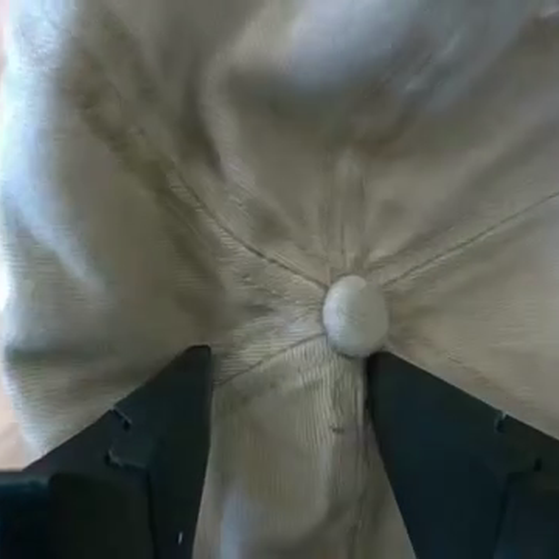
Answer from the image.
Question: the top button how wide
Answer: around 14 millimeters

